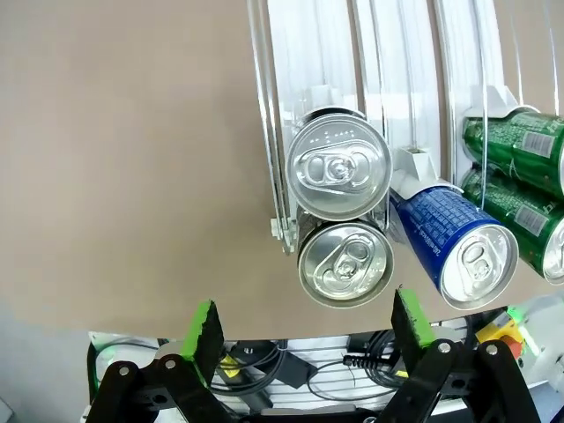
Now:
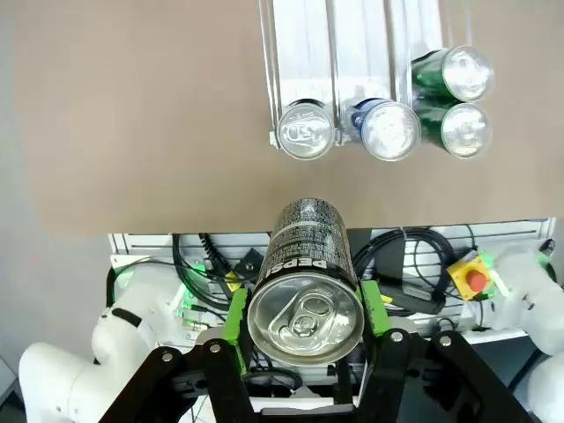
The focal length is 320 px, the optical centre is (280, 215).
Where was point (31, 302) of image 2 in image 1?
[19, 343]
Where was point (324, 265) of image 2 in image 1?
moved
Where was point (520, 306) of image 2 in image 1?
[553, 368]
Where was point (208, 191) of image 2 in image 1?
[191, 295]
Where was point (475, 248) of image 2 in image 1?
[505, 309]
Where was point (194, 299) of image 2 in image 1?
hidden
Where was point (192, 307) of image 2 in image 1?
hidden
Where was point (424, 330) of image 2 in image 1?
hidden
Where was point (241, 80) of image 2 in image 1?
[227, 147]
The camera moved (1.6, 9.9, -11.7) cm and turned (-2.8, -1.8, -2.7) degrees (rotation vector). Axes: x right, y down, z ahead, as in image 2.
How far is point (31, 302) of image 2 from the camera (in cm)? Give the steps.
Same point in image 1: (19, 343)
Lens distortion: too large to triangulate
Depth: about 185.7 cm
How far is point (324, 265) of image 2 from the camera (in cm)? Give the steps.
Same point in image 1: it moved, so can't triangulate
Depth: about 13.8 cm
